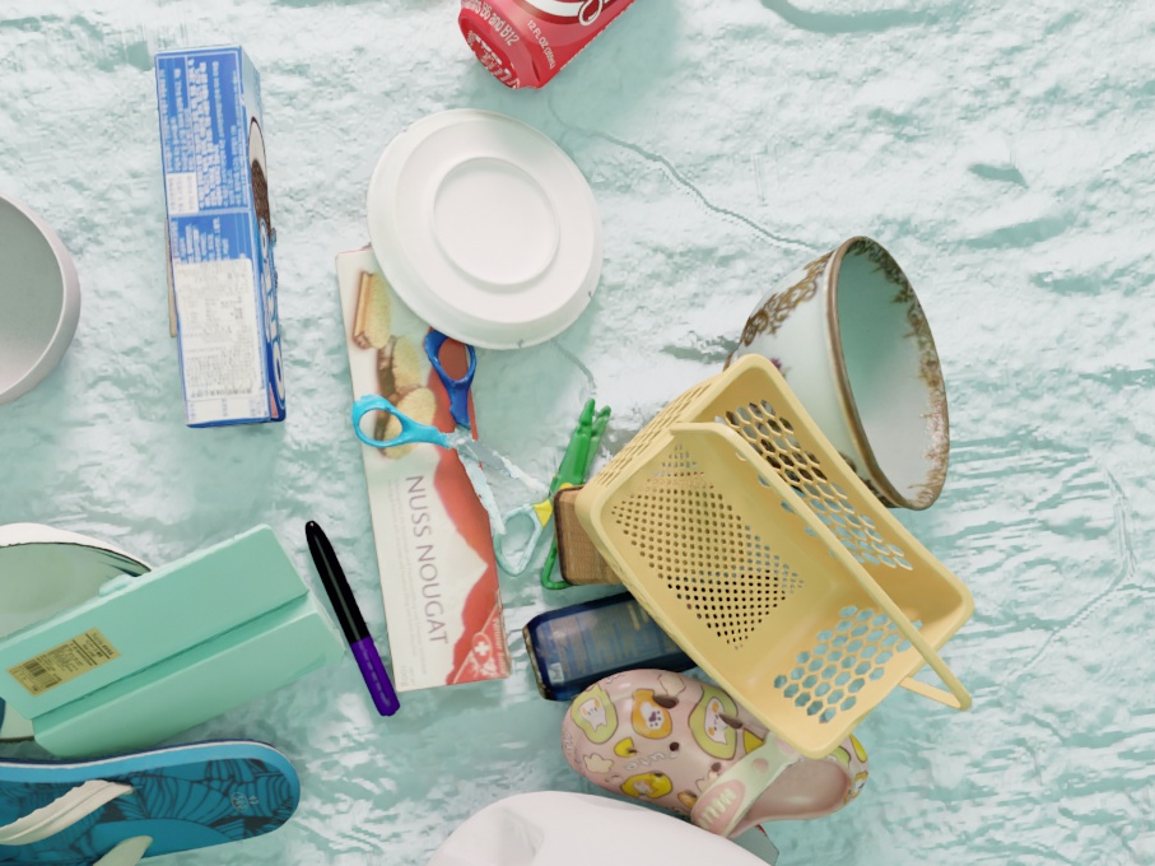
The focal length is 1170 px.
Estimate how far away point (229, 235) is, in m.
0.685
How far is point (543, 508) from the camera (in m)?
0.737
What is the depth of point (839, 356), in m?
0.647
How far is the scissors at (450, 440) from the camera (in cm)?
69.7
